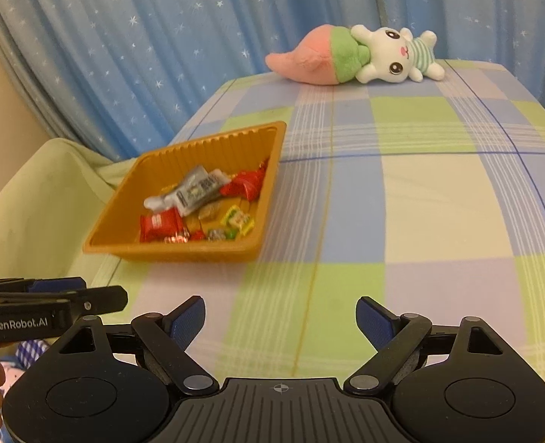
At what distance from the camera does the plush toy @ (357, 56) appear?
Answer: I'd say 472 mm.
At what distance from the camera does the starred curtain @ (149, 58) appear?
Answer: I'd say 780 mm.
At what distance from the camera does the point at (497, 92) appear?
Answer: I'd say 396 mm.
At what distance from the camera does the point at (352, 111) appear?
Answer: I'd say 463 mm.
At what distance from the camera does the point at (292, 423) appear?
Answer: I'd say 44 mm.
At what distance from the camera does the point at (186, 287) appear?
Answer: I'd say 324 mm.
